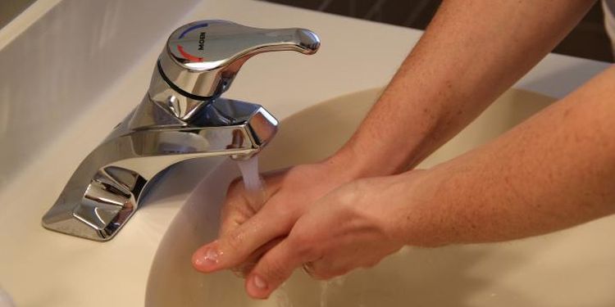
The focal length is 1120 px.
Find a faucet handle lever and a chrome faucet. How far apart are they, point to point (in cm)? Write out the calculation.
Faucet handle lever: pixel (222, 53), depth ≈ 77.8 cm
Chrome faucet: pixel (173, 124), depth ≈ 81.8 cm
Difference across the image ≈ 6.2 cm
Depth difference = 81.8 - 77.8 = 4.0 cm
Total distance = √(difference across the image² + depth difference²) = √(6.2² + 4.0²) = 7.4 cm
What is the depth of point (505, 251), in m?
0.998
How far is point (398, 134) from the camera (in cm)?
91.9
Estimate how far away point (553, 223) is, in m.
0.720
